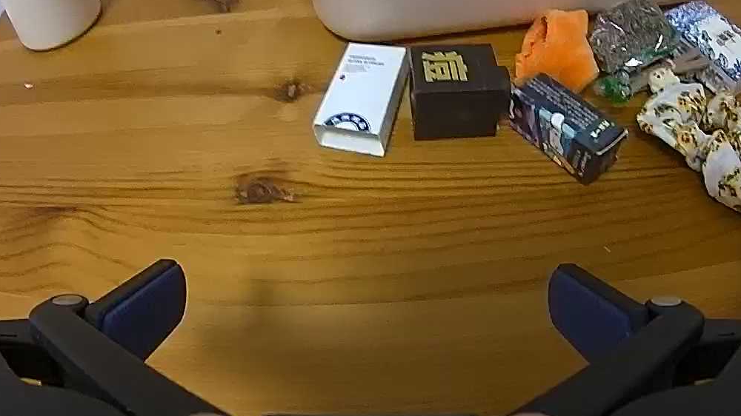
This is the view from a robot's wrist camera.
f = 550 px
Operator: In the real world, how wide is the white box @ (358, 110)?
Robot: About 0.035 metres
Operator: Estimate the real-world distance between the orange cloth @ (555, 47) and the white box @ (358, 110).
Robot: About 0.101 metres
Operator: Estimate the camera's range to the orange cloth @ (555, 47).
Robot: About 0.258 metres
